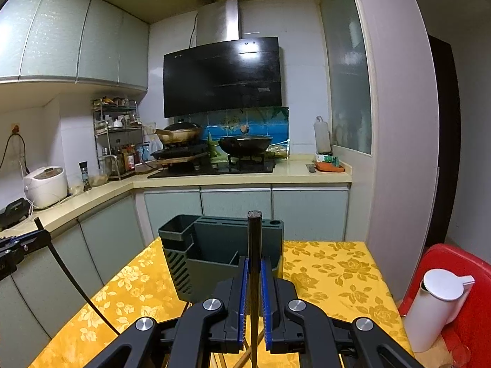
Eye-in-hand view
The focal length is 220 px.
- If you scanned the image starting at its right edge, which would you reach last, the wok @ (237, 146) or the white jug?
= the wok
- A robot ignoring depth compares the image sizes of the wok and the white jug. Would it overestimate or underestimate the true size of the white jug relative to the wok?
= overestimate
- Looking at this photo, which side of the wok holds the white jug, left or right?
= right
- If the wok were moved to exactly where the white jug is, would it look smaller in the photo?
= no
